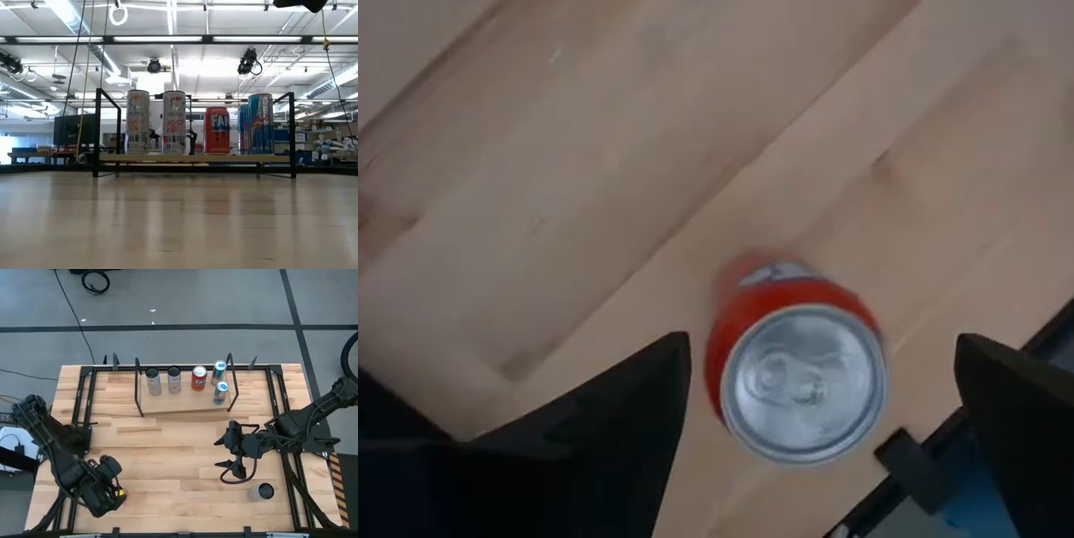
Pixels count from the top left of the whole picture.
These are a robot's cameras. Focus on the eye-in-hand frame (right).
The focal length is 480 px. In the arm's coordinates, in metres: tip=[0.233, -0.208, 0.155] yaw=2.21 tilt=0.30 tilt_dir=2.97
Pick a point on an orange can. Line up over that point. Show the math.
Orange can: at (798, 377)
Where the gripper would land: (787, 311)
Error right in the picture ≈ 0.003 m
Error up in the picture ≈ -0.021 m
Picture right, in the arm's axes = (cos(yaw), sin(yaw)) = (cos(2.21), sin(2.21)) = (-0.597, 0.803)
Picture up, in the arm's axes = (-sin(yaw), cos(yaw)) = (-0.803, -0.597)
Move = error right × picture right + error up × picture up = 0.003 × (-0.597, 0.803) + (-0.021) × (-0.803, -0.597) = (0.015, 0.015) m
New position = tip + move = (0.233, -0.208) + (0.015, 0.015) = (0.248, -0.193) m
Distance to move = √(0.015² + 0.015²) = 0.021 m
Lined up before the move (within 0.02 m)? 0.021 ≥ 0.02, so no
